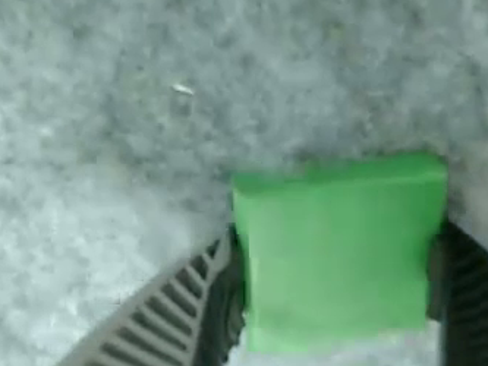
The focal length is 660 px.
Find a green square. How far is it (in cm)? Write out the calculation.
Location: (336, 217)
Edges: (245, 263), (432, 244)
Span in the image = √((432 - 245)² + (263 - 244)²) = 188 px
Physical span ≈ 3.4 cm
Depth = focal length × physical span / span in the image = 660 × 3.4 / 188 = 11.9 cm
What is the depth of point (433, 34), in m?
0.114
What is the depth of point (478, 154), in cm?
12.7
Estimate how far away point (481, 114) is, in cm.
12.2
